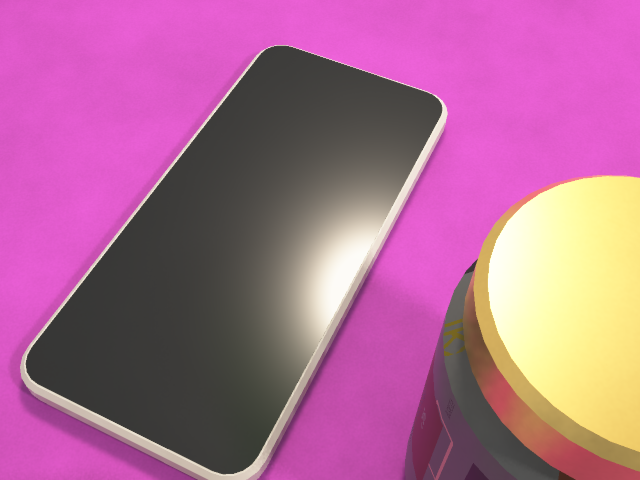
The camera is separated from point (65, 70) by 29.1 cm.
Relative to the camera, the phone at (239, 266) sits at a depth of 23.1 cm.
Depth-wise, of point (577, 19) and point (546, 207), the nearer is point (546, 207).
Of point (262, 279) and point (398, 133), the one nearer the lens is point (262, 279).
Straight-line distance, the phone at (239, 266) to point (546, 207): 11.6 cm.
